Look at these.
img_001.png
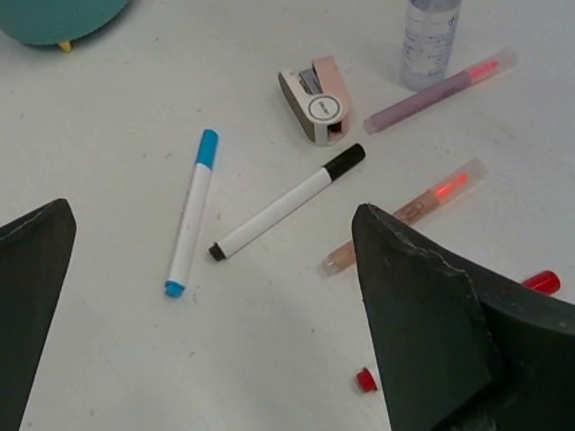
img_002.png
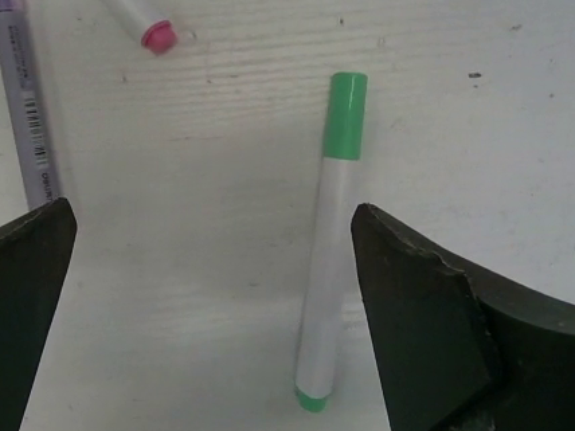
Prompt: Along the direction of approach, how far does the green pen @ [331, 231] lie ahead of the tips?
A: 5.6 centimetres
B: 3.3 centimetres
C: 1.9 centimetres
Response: C

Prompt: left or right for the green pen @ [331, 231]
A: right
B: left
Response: A

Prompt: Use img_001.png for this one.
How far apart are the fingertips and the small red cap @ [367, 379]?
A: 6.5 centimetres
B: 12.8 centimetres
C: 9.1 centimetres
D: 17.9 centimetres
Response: D

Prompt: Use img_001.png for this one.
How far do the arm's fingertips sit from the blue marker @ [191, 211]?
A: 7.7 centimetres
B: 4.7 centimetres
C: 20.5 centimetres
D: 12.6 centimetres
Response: C

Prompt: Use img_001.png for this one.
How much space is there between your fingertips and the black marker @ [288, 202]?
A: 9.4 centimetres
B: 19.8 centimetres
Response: B

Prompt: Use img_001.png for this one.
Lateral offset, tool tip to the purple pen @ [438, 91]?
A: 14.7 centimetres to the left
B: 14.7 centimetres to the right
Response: B

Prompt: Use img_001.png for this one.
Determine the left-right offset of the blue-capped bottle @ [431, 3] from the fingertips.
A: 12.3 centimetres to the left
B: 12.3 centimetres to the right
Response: B

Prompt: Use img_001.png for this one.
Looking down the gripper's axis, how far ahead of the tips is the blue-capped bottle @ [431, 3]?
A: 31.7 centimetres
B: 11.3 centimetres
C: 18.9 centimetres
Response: C

